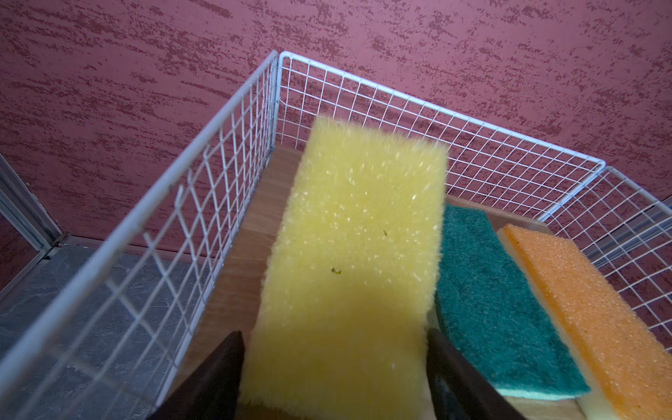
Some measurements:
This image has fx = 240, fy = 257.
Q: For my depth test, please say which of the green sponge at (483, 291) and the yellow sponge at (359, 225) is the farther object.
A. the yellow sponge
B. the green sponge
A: B
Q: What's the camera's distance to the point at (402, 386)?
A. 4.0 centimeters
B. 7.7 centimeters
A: B
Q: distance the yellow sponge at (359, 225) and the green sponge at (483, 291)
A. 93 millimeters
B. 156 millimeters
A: A
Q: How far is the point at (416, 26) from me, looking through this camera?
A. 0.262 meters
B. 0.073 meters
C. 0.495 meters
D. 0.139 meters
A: A
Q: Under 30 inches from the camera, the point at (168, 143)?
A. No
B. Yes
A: B
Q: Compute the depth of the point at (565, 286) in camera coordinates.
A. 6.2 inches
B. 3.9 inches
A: A
